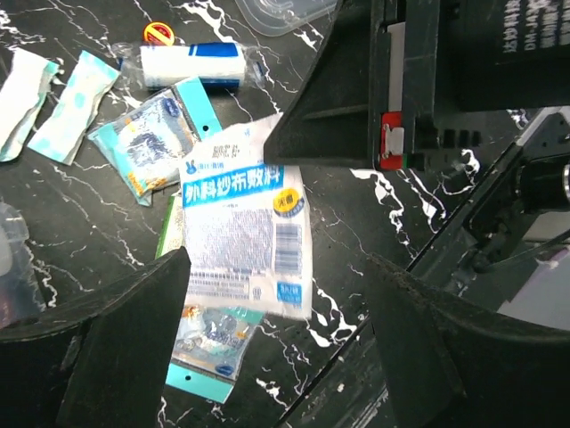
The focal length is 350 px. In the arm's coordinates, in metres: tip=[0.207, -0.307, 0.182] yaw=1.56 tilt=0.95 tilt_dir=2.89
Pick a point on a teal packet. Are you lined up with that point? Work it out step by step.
Teal packet: at (145, 143)
Spot straight below the gripper: (245, 252)
Error right in the image: about -0.060 m
Error up in the image: about 0.081 m
Image right, in the arm's axes = (cos(yaw), sin(yaw)) = (cos(1.56), sin(1.56)) = (0.011, 1.000)
Image up, in the arm's axes = (-sin(yaw), cos(yaw)) = (-1.000, 0.011)
Move = error right * image right + error up * image up = -0.060 * (0.011, 1.000) + 0.081 * (-1.000, 0.011) = (-0.082, -0.059) m
Target = tip + move = (0.207, -0.307) + (-0.082, -0.059) = (0.125, -0.366) m
Length of the move = sqrt((-0.082)^2 + (-0.059)^2) = 0.101 m
Lined up (within 0.02 m)? 0.101 >= 0.02, so no
